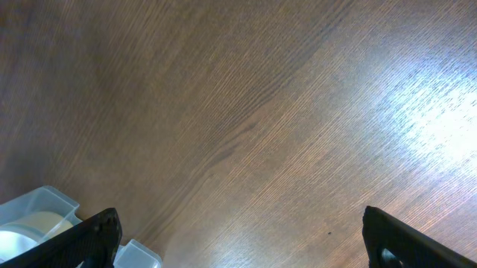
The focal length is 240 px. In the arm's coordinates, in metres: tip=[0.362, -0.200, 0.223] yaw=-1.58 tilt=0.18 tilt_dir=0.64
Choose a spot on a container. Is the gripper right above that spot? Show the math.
Container: pixel (39, 211)
Where the gripper would land: (256, 110)
Offset right in the image ~ -0.339 m
Offset up in the image ~ -0.167 m
Image right, in the arm's axes = (cos(yaw), sin(yaw)) = (cos(-1.58), sin(-1.58)) = (-0.009, -1.000)
Image up, in the arm's axes = (-sin(yaw), cos(yaw)) = (1.000, -0.009)
Move = offset right * image right + offset up * image up = -0.339 * (-0.009, -1.000) + (-0.167) * (1.000, -0.009) = (-0.164, 0.341) m
Goal = tip + move = (0.362, -0.200) + (-0.164, 0.341) = (0.198, 0.141) m
Length of the move = sqrt((-0.164)**2 + 0.341**2) = 0.378 m
Lined up (within 0.02 m)? 0.378 >= 0.02, so no
